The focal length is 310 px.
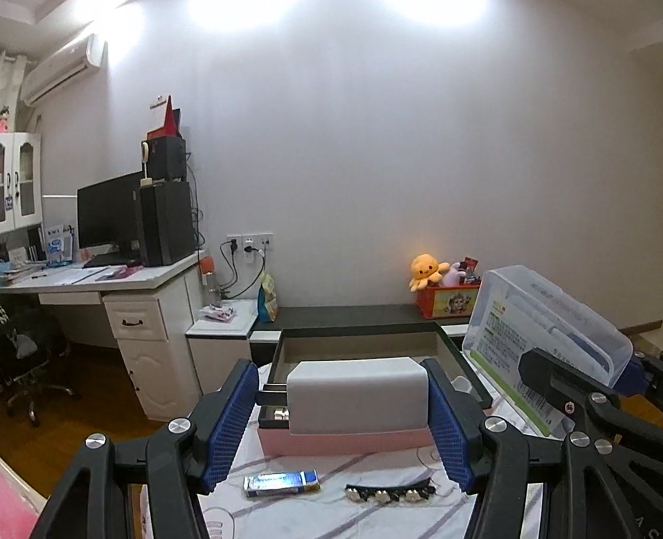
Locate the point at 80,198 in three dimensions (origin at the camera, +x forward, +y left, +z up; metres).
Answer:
(1.262, 1.400, 0.419)

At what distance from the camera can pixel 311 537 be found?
19.5cm

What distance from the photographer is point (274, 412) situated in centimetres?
32.3

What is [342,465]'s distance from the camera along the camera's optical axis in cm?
28.6

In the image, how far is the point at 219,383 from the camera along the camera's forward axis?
1.251 metres

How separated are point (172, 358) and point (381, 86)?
59.90 inches

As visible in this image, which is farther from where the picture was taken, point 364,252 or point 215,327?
point 364,252

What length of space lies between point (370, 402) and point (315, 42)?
164.0 cm

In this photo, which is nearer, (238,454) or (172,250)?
(238,454)

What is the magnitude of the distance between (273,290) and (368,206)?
595 mm

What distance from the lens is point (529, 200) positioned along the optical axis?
1392 mm

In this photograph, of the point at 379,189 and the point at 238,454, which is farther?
the point at 379,189

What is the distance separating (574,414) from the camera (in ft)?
0.254

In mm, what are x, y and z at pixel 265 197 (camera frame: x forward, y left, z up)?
(1418, 313, 343)

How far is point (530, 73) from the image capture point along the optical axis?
1.214 metres

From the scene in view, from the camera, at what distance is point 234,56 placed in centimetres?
124.3

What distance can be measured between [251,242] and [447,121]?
1.141m

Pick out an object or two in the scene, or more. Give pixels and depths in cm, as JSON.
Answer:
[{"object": "small blue-and-white packet", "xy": [282, 484], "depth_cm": 25.0}, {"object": "orange toy box", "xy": [446, 300], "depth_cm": 131.6}, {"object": "case", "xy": [541, 325], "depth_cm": 10.7}, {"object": "pink box", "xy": [346, 441], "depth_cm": 29.8}, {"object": "low dark bench", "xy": [341, 315], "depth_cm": 143.2}, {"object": "desk", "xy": [92, 280], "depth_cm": 101.6}]
